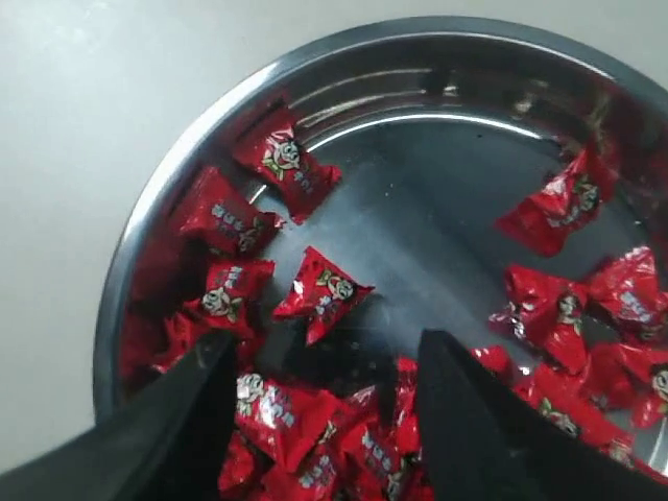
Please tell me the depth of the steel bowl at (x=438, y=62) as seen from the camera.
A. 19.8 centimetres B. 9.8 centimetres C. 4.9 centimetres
A

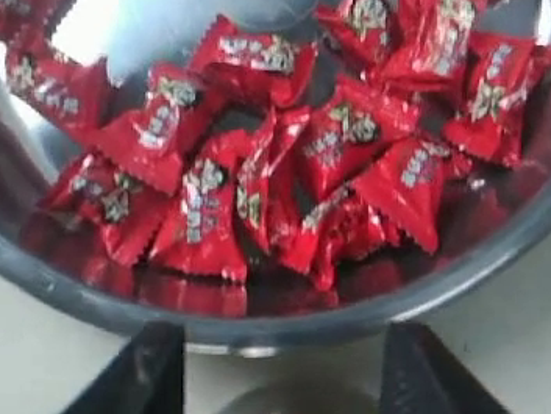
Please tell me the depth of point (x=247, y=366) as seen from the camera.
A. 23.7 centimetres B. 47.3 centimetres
A

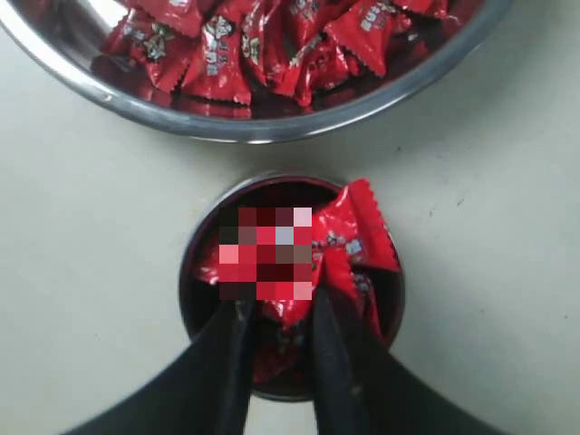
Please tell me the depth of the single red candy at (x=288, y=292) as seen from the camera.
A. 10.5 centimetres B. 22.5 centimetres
A

